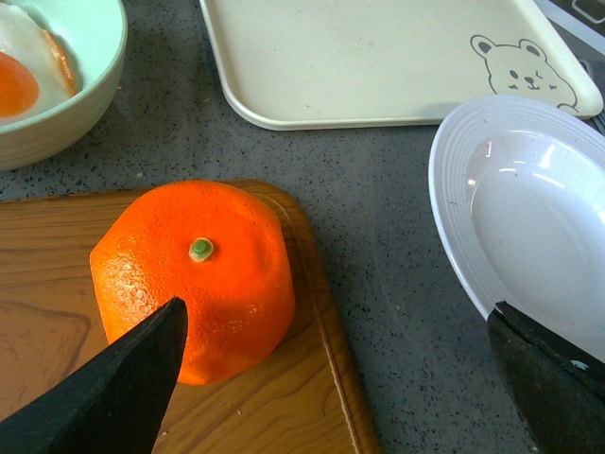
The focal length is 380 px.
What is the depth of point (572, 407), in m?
0.073
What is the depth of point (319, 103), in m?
0.263
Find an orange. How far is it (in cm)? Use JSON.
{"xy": [236, 290], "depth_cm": 12.4}
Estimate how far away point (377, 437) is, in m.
0.181
